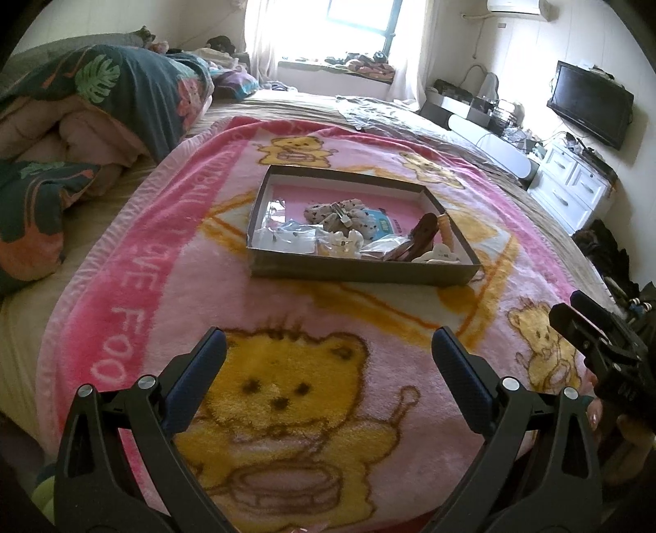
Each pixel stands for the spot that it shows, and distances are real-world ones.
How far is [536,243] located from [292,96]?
4.653ft

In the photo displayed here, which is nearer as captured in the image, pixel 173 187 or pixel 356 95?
pixel 173 187

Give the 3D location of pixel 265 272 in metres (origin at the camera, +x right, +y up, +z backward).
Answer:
(-0.068, -0.012, -0.271)

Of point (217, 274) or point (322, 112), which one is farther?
point (322, 112)

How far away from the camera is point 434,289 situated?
1.007ft

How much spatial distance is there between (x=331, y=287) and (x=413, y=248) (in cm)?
13.0

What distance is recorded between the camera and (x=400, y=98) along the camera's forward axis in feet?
7.82

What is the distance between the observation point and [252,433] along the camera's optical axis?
0.15m

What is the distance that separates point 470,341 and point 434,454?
13.7cm

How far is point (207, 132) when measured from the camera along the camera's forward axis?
547mm

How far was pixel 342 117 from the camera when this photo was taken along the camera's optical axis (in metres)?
0.97

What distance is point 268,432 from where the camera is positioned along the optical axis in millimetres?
157

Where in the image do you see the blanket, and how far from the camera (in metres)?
(135,287), 0.228 metres

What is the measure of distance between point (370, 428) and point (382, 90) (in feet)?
10.28

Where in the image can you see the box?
(361, 273)

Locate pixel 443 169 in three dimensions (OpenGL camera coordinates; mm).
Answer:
(358, 286, -689)

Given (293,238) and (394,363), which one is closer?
(394,363)

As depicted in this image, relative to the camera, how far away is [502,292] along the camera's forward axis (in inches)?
12.84

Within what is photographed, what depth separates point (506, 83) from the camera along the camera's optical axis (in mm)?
1545
